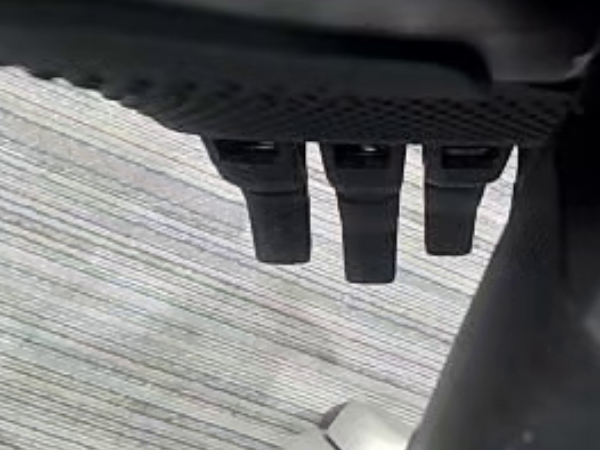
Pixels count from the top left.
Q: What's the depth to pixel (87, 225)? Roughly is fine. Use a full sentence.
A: Seen from the camera, pixel (87, 225) lies at a depth of 54 cm.
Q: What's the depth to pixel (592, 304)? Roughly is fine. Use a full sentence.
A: Seen from the camera, pixel (592, 304) lies at a depth of 6 cm.
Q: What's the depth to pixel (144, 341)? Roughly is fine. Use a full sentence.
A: Seen from the camera, pixel (144, 341) lies at a depth of 53 cm.
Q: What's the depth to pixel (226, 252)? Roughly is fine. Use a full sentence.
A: Seen from the camera, pixel (226, 252) lies at a depth of 55 cm.
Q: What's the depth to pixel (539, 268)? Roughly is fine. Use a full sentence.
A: Seen from the camera, pixel (539, 268) lies at a depth of 7 cm.
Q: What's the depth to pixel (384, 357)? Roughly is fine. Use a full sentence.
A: Seen from the camera, pixel (384, 357) lies at a depth of 54 cm.
